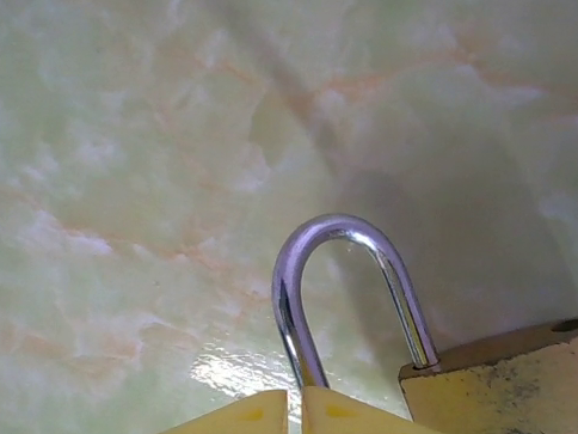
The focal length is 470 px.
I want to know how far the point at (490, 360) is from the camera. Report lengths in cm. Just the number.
10.3

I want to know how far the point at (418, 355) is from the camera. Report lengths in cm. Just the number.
11.9

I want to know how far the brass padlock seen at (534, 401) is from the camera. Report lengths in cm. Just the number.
9.9

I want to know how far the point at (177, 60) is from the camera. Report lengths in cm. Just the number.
14.4

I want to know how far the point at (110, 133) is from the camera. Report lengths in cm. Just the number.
15.3

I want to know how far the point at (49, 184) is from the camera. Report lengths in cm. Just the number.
16.2

